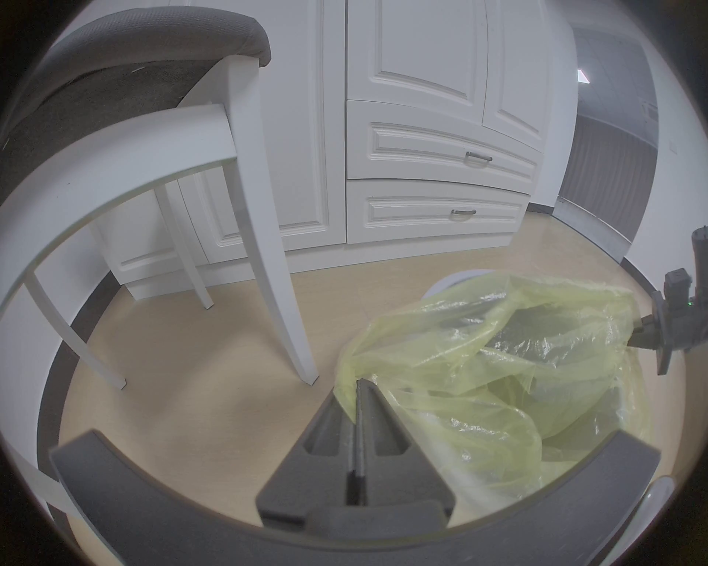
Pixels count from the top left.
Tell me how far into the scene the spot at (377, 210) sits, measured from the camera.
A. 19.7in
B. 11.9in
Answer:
A
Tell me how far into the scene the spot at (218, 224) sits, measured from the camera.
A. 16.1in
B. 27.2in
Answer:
A
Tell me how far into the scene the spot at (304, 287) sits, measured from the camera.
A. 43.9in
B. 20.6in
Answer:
B
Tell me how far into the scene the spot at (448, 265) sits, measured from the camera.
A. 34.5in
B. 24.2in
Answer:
B
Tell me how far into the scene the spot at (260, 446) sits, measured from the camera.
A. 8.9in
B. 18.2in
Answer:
A
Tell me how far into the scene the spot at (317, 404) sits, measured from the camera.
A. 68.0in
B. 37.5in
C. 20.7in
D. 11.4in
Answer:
D
